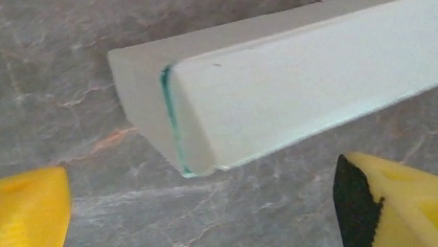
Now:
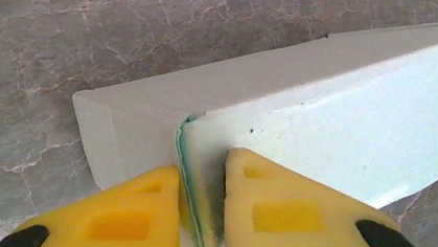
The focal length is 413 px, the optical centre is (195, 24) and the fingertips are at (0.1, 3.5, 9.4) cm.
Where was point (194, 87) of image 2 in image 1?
[187, 43]
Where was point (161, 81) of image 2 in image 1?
[170, 40]
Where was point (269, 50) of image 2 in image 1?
[264, 15]
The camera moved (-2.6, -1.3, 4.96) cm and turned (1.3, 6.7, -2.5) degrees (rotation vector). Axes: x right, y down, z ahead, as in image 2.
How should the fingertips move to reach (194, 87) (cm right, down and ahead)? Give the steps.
Same point in image 1: (187, 43)
Lens distortion: small
Corrected for the turn = (187, 43) rotated by (-1.3, -6.7, 2.5) degrees = (137, 51)
Disparity in x = 137 - 194 = -57 px
Pixels from centre = 137 - 195 = -58 px
Depth = (focal length · move right - pixels from centre · move ahead) / disparity = (413 · (-2.6) - (-58) · 4.96) / (-57) = (-1073.8 - (-287.68)) / (-57) = -786.12 / (-57) = 13.8 cm
Right of the camera = (x - centre x) · depth / focal length = (194 - 195) · 13.8 / 413 = 0.0 cm
Down from the camera = (y - centre y) · depth / focal length = (87 - 24) · 13.8 / 413 = 2.1 cm
From the fingertips = (right, down, depth) - fingertips = (0.0, 2.1, 13.8) - (0.1, 3.5, 9.4) = (-0.1, -1.4, 4.4) cm
Would closing now pinch that exact spot? no
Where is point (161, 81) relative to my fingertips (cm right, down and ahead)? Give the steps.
Same point in image 1: (170, 40)
Lens distortion: small
Corrected for the turn = (170, 40) rotated by (-1.3, -6.7, 2.5) degrees = (120, 48)
Disparity in x = 120 - 161 = -41 px
Pixels from centre = 120 - 195 = -75 px
Depth = (focal length · move right - pixels from centre · move ahead) / disparity = (413 · (-2.6) - (-75) · 4.96) / (-41) = (-1073.8 - (-372)) / (-41) = -701.8 / (-41) = 17.1 cm
Right of the camera = (x - centre x) · depth / focal length = (161 - 195) · 17.1 / 413 = -1.4 cm
Down from the camera = (y - centre y) · depth / focal length = (81 - 24) · 17.1 / 413 = 2.4 cm
From the fingertips = (right, down, depth) - fingertips = (-1.4, 2.4, 17.1) - (0.1, 3.5, 9.4) = (-1.5, -1.1, 7.7) cm
Would closing now pinch that exact spot? no
